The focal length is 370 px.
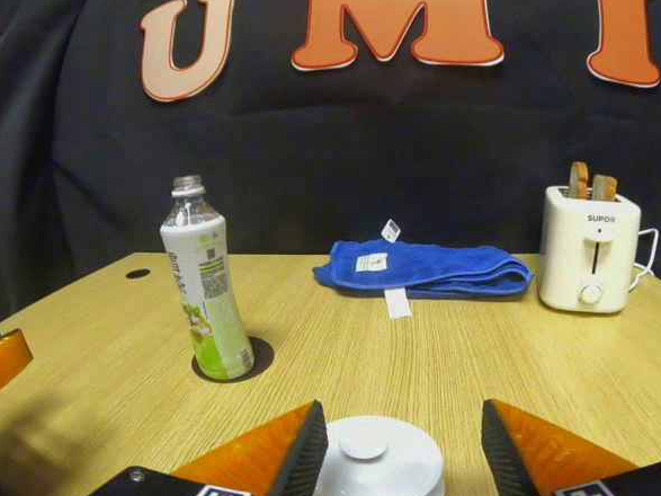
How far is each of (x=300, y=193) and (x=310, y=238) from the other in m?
0.12

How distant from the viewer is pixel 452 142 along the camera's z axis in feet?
2.09

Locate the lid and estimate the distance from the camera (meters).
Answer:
(378, 472), 0.151 meters

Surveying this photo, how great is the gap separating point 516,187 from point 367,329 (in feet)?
1.48

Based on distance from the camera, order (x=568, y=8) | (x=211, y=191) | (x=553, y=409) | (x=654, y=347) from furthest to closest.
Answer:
(x=211, y=191) > (x=568, y=8) > (x=654, y=347) > (x=553, y=409)

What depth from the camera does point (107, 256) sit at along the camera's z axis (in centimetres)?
91.5

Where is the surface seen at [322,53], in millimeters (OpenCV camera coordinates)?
(-32, -417, 597)

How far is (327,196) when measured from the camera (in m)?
0.74

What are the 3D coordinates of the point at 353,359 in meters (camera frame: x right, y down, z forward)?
(0.021, 0.138, 0.379)

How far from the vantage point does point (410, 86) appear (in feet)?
1.99

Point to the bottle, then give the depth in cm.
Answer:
[204,285], 29.5 cm

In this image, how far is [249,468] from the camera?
0.304 feet

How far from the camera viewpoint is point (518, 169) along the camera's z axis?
0.62 m

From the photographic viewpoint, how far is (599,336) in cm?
34.4

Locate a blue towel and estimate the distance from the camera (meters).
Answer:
[423, 268], 0.572 meters

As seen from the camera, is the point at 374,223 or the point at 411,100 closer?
the point at 411,100

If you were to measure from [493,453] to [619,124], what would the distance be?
2.458 ft

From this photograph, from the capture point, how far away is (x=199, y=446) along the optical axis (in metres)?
0.24

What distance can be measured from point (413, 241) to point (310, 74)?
0.44 m

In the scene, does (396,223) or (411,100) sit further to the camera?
(396,223)
